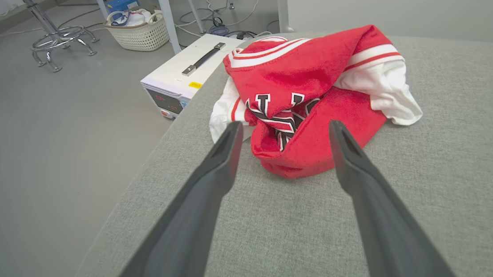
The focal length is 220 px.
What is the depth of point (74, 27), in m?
1.28
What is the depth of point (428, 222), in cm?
16.5
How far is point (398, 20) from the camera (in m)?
0.56
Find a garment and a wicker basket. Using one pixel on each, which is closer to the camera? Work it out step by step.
Garment: at (304, 94), depth ≈ 20.2 cm
Wicker basket: at (137, 29), depth ≈ 107.3 cm
Depths: 20.2 < 107.3
Closer: garment
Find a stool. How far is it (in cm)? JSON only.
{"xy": [37, 10], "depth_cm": 103.4}
